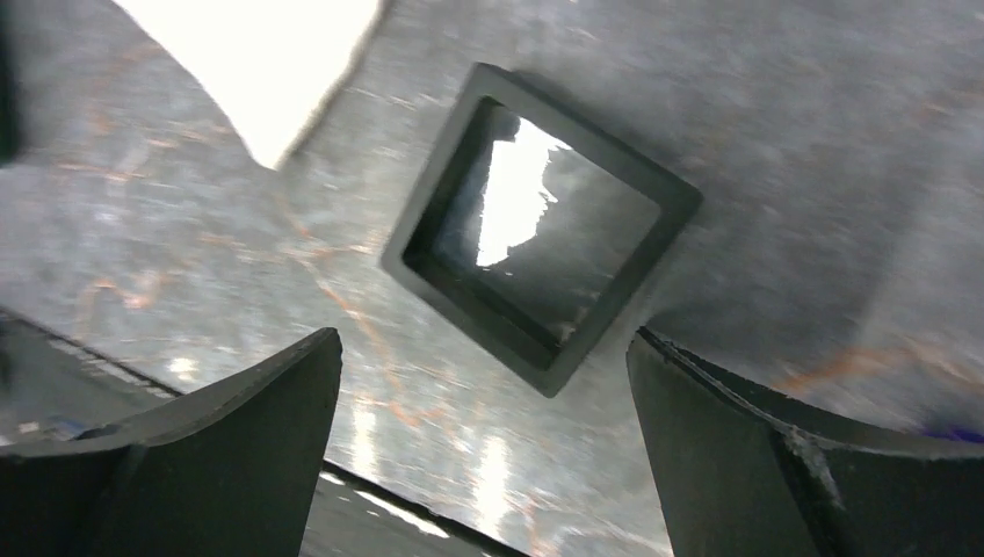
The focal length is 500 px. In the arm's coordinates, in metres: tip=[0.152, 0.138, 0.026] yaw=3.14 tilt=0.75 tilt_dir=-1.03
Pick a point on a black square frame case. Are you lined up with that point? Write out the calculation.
Black square frame case: at (544, 217)
Where the gripper would land if it went straight down: (497, 326)
Offset right in the image ~ 0.010 m
Offset up in the image ~ 0.033 m
Image right, in the arm's axes = (cos(yaw), sin(yaw)) = (cos(3.14), sin(3.14)) = (-1.000, 0.002)
Image up, in the arm's axes = (-sin(yaw), cos(yaw)) = (-0.002, -1.000)
Move = offset right * image right + offset up * image up = 0.010 * (-1.000, 0.002) + 0.033 * (-0.002, -1.000) = (-0.010, -0.033) m
New position = tip + move = (0.152, 0.138) + (-0.010, -0.033) = (0.142, 0.105) m
Length of the move = sqrt((-0.010)**2 + (-0.033)**2) = 0.034 m
Lined up (within 0.02 m)? 0.034 >= 0.02, so no
